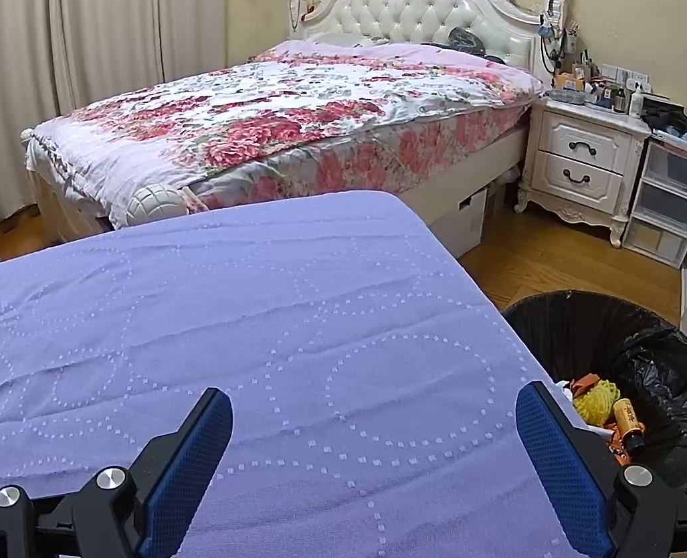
Between the spot at (342, 471) and the spot at (657, 461), the one lying at greater depth is the spot at (657, 461).
Along the camera's viewing axis, the spot at (270, 9) is 269.0 cm out.
The estimated depth of the spot at (393, 482) from the camera is 18.8 cm.
Between the spot at (657, 461) and the spot at (270, 9), the distance is 344.6 cm.
Looking through the camera, the spot at (165, 311) is about 31.1 cm away.
The 3D distance between the spot at (514, 398) and the spot at (342, 471) comes to 10.9 cm.
From the lens, the spot at (514, 398) is about 22.1 cm away.
